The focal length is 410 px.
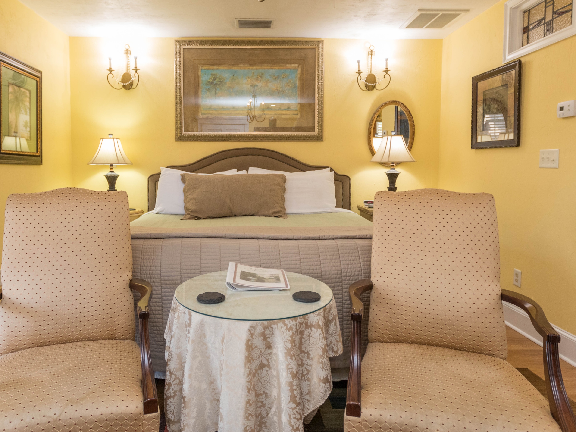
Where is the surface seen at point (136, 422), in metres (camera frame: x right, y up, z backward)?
(-0.47, -0.64, -1.28)

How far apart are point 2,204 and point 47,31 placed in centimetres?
172

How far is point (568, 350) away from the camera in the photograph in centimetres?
275

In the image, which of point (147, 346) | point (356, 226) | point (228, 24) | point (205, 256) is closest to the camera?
point (147, 346)

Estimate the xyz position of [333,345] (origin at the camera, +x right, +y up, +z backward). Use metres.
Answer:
(0.18, -0.51, -1.70)

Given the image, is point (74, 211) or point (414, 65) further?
point (414, 65)

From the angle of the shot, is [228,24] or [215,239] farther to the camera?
[228,24]

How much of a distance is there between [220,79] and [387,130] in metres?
1.83

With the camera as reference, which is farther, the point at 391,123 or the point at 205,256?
the point at 391,123

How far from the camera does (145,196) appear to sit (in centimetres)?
421

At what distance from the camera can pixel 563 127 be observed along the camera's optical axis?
109 inches

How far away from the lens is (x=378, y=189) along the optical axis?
4595 millimetres

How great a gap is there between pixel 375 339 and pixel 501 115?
2443mm

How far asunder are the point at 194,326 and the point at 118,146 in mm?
2879

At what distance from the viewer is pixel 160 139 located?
13.7 feet

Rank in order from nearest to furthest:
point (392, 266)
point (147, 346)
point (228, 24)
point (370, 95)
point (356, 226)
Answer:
point (147, 346) < point (392, 266) < point (356, 226) < point (228, 24) < point (370, 95)

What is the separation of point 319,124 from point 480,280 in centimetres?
289

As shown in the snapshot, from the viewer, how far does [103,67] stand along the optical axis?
4.04m

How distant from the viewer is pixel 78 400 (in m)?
1.24

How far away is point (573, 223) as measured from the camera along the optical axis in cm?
270

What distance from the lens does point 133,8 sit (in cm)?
328

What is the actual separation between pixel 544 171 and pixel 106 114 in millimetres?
3860

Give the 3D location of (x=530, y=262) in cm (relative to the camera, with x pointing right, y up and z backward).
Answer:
(170, -32, -312)
